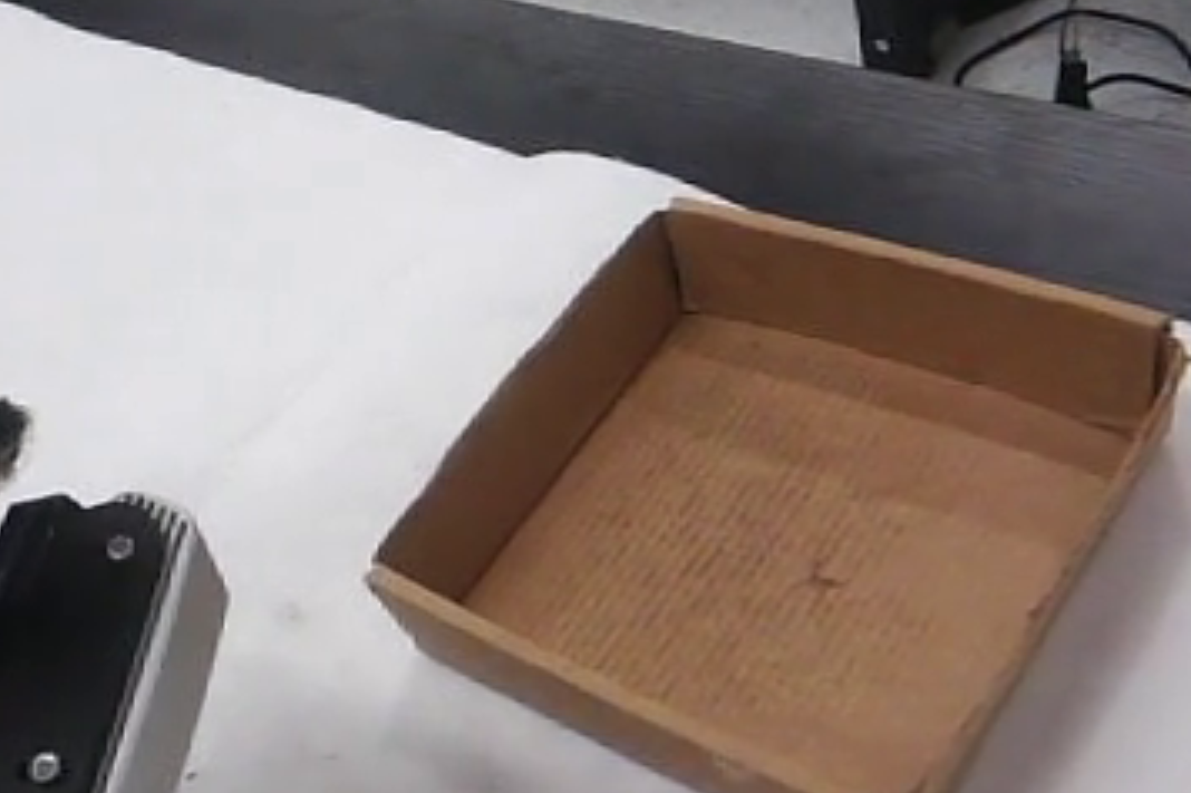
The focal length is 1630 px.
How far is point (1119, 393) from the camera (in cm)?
43.0
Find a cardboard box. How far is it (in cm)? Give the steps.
Location: (767, 526)
Opposite edges: (622, 749), (908, 253)
Span in pixels = √((908 - 622)² + (749 - 253)²) = 573 px
True span ≈ 15.8 cm
Depth = focal length × true span / span in pixels = 1630 × 15.8 / 573 = 44.9 cm
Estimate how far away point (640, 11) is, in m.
1.83
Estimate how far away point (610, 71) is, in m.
0.60
